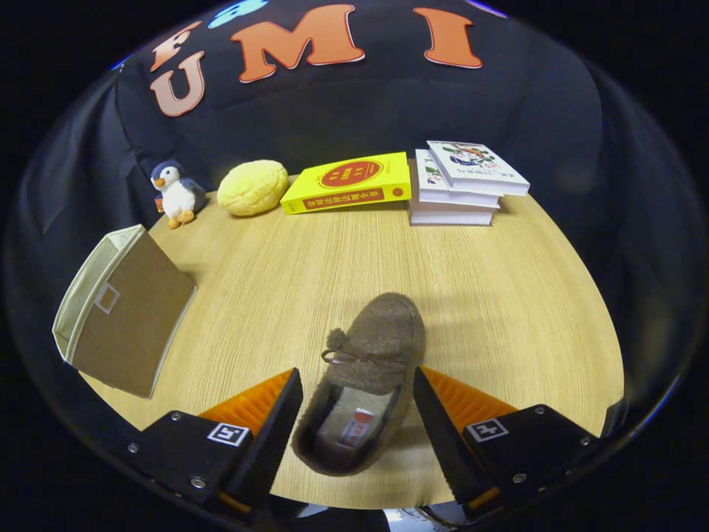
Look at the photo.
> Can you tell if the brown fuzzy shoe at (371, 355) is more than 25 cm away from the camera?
no
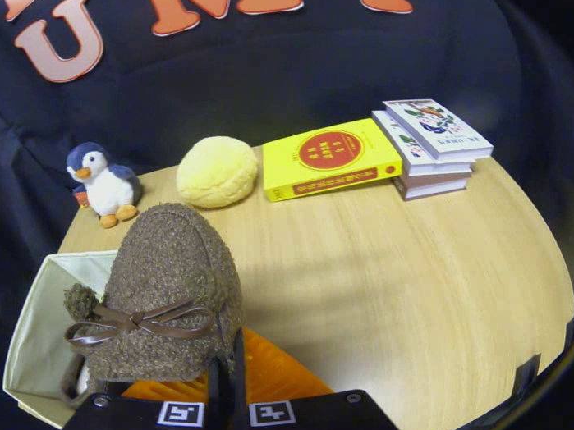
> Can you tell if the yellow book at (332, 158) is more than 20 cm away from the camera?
yes
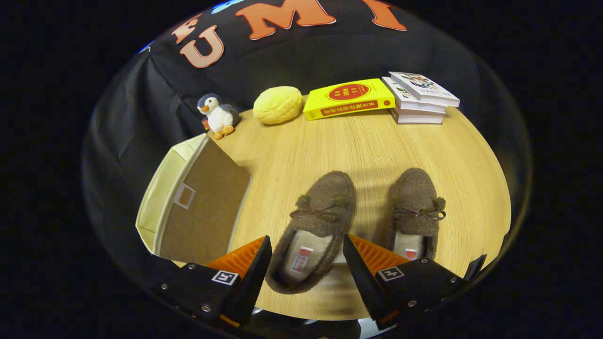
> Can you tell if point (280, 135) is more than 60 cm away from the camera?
no
